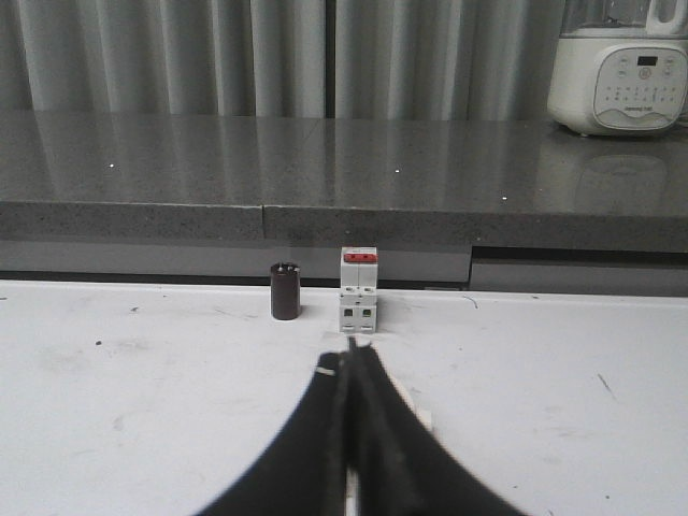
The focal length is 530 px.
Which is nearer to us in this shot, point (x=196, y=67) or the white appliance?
white appliance
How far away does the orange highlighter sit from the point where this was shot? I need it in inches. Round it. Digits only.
Orange highlighter not found
